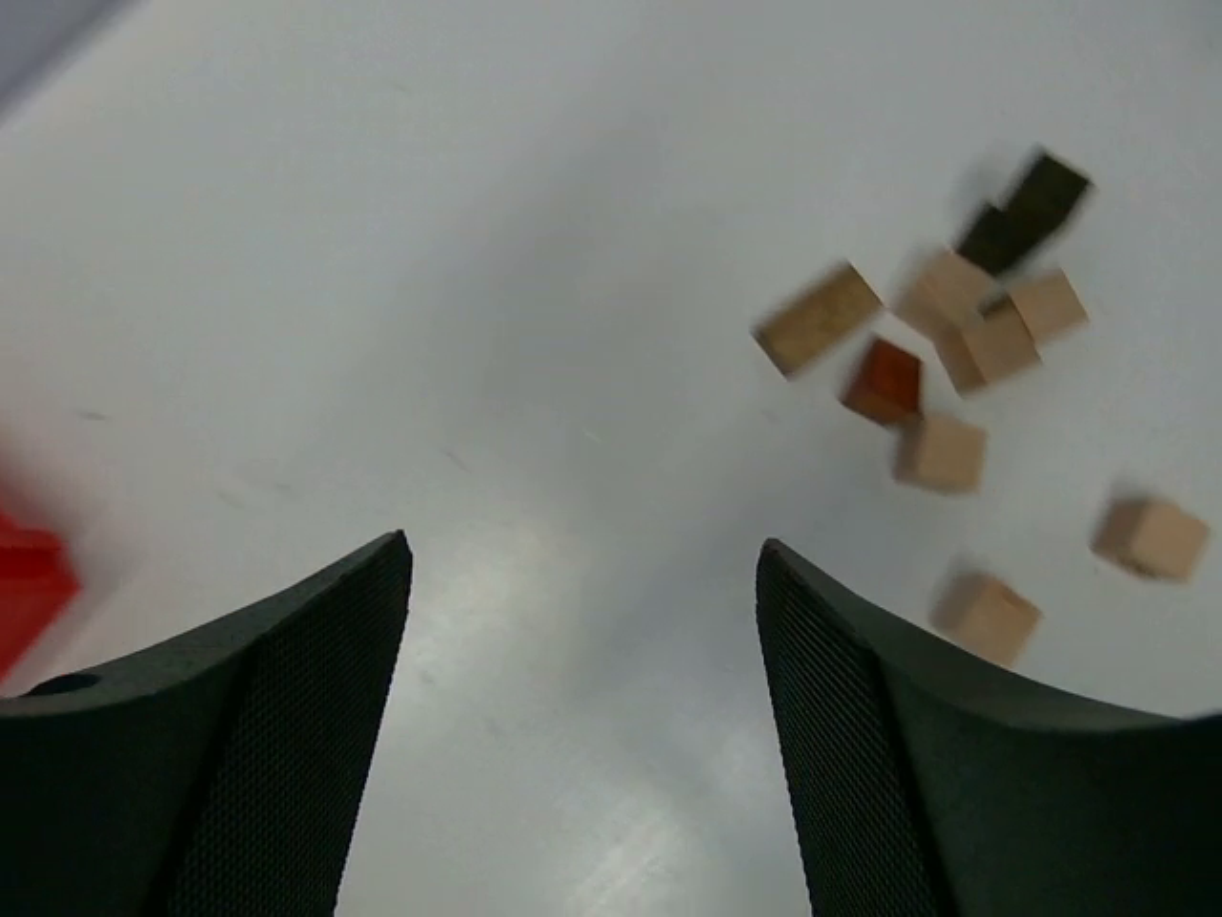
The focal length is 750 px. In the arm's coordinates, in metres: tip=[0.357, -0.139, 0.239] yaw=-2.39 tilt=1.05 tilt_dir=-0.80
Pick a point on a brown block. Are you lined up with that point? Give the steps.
Brown block: pixel (842, 300)
Where the gripper would land if lowered vertically: (614, 574)
Gap right in the image: about 0.117 m
Gap up in the image: about 0.140 m
Image right, in the arm's axes = (cos(yaw), sin(yaw)) = (cos(-2.39), sin(-2.39)) = (-0.731, -0.683)
Image up, in the arm's axes = (-sin(yaw), cos(yaw)) = (0.683, -0.731)
Move = gap right * image right + gap up * image up = 0.117 * (-0.731, -0.683) + 0.140 * (0.683, -0.731) = (0.010, -0.182) m
Goal = tip + move = (0.357, -0.139) + (0.010, -0.182) = (0.367, -0.321) m
Length of the move = sqrt(0.010^2 + (-0.182)^2) = 0.182 m
Lined up (within 0.02 m)? 0.182 >= 0.02, so no
